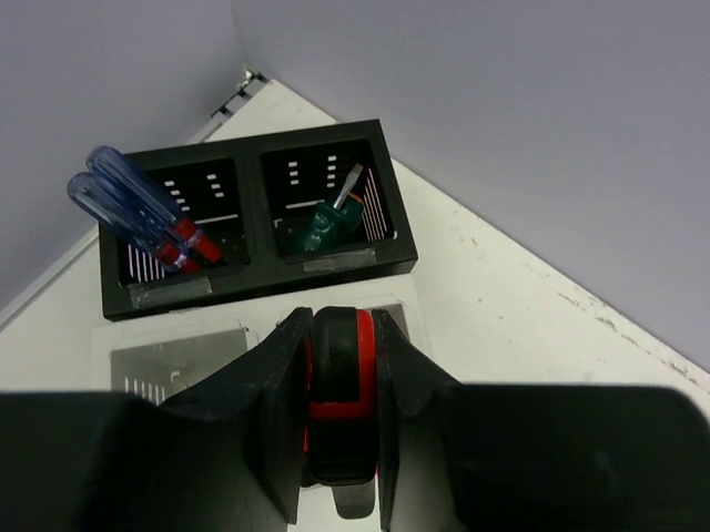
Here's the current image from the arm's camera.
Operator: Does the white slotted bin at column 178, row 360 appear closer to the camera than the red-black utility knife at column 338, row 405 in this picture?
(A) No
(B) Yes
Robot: A
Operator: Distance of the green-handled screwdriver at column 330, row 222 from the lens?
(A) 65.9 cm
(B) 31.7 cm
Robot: B
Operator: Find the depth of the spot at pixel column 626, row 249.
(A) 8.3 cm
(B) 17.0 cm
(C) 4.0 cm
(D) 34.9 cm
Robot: D
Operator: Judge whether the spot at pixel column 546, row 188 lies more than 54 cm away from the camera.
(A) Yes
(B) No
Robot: B
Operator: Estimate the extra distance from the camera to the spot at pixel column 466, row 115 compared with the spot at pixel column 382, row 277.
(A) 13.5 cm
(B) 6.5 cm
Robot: B
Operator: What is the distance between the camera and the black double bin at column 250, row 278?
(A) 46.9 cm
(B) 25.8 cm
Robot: B
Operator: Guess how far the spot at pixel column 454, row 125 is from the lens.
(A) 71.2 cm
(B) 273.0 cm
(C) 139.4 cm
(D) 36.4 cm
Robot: D
